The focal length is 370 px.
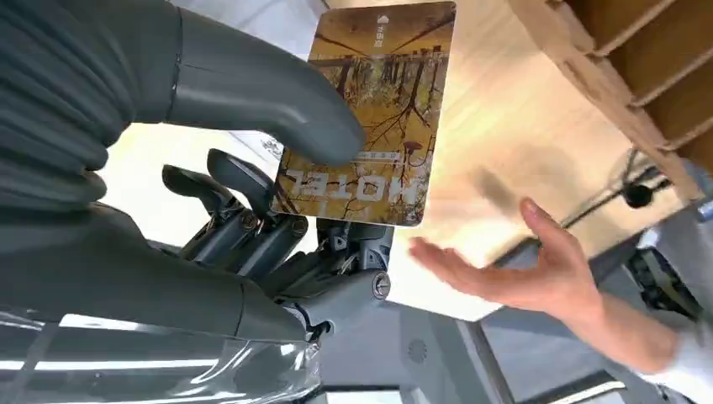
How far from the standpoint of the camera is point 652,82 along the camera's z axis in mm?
130

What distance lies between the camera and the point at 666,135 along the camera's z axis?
0.467 feet

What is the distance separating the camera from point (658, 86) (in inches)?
5.08

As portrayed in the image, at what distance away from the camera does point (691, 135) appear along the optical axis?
0.454ft

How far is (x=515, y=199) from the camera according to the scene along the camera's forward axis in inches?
14.64

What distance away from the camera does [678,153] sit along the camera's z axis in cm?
15.2

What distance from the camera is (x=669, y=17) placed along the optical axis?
130 mm

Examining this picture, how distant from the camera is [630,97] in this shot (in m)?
0.135

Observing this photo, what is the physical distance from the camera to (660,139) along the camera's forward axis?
143 millimetres
